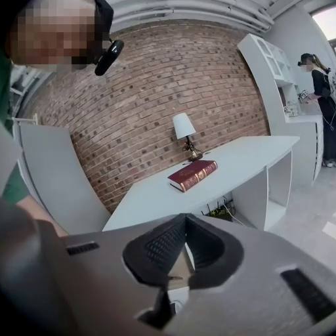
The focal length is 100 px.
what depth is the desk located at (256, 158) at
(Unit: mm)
about 356 millimeters
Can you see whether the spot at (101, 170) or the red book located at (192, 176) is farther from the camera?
the spot at (101, 170)
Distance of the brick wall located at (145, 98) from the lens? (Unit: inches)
about 29.7 inches
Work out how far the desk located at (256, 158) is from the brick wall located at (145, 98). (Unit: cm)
about 93.1 centimeters
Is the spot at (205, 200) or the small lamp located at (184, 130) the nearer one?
the spot at (205, 200)
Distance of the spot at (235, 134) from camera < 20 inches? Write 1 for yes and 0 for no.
0
